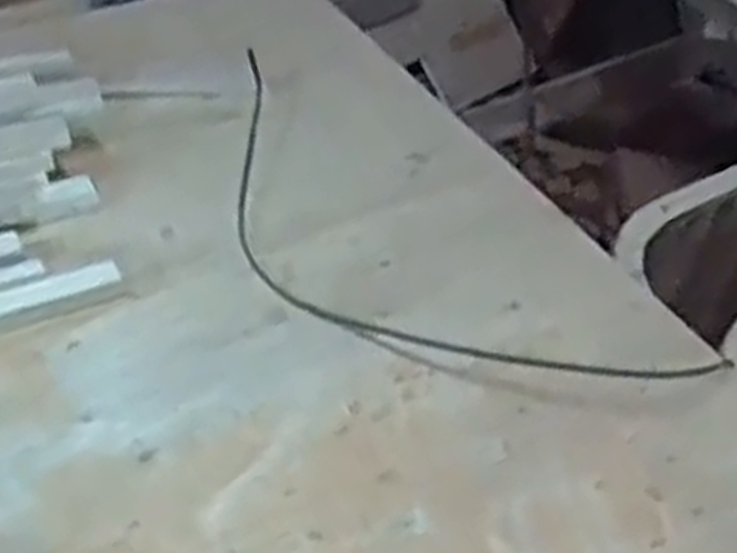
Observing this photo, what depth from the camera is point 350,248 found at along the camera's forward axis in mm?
976

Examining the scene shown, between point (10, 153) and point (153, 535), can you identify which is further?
point (10, 153)

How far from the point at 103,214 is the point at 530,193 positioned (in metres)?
0.378

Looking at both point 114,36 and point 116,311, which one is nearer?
point 116,311

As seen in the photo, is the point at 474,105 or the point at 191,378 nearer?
the point at 191,378

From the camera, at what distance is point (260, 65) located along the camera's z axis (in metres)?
1.150

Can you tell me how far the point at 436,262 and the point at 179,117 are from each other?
12.07 inches

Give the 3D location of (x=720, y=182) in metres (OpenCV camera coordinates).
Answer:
(0.351, -0.094, 1.126)

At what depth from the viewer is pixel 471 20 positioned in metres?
2.198

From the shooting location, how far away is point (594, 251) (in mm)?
982

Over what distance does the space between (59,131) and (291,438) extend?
368 mm

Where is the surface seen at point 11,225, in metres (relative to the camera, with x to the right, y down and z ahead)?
(-0.297, -0.042, 0.949)

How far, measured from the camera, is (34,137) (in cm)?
99.5

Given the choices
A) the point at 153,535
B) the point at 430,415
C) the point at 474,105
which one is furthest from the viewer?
the point at 474,105

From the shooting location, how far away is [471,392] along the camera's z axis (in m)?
0.867

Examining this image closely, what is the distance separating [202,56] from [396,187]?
26.6cm

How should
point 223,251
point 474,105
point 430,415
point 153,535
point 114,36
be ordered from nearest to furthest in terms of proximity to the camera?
point 153,535, point 430,415, point 223,251, point 114,36, point 474,105

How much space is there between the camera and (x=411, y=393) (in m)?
0.858

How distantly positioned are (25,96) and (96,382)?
12.32 inches

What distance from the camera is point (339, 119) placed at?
1.105 metres

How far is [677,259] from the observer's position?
3.705ft

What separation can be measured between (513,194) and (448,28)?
4.061 ft

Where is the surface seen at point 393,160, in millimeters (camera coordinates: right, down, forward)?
(23, -108, 1065)
